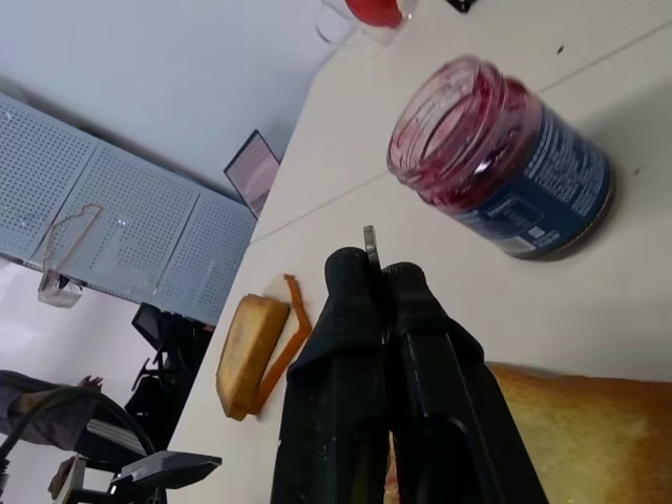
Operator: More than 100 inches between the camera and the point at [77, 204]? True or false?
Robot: false
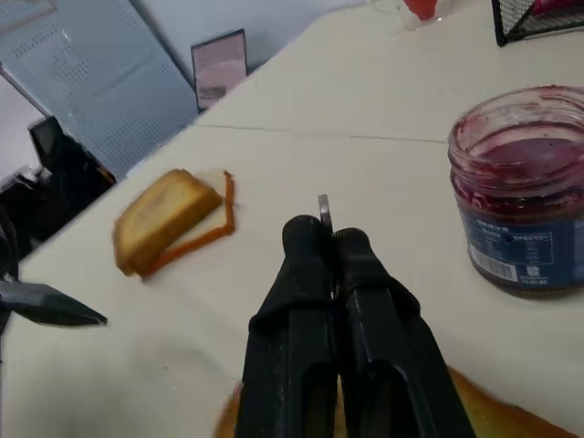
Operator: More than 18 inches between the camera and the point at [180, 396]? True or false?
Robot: false
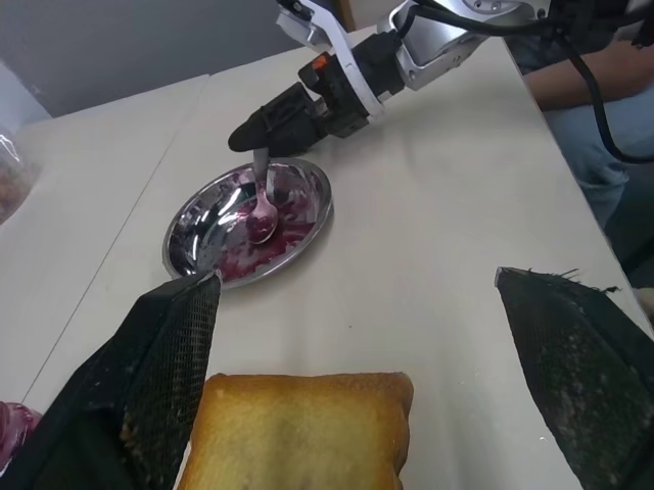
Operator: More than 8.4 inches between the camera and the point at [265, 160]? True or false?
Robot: true
